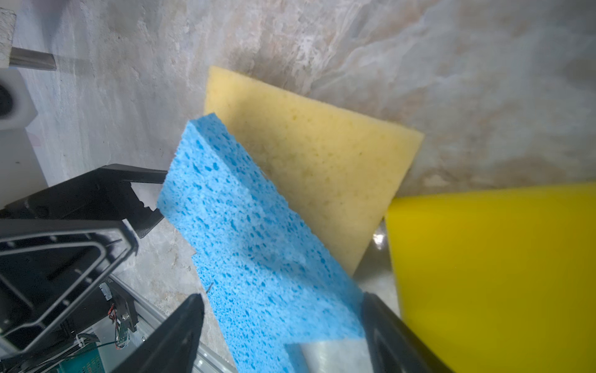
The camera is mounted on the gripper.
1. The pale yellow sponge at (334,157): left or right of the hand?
Right, no doubt.
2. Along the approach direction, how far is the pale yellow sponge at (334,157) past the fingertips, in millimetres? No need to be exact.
34 millimeters along the approach axis.
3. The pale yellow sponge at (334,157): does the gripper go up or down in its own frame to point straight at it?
Go up.
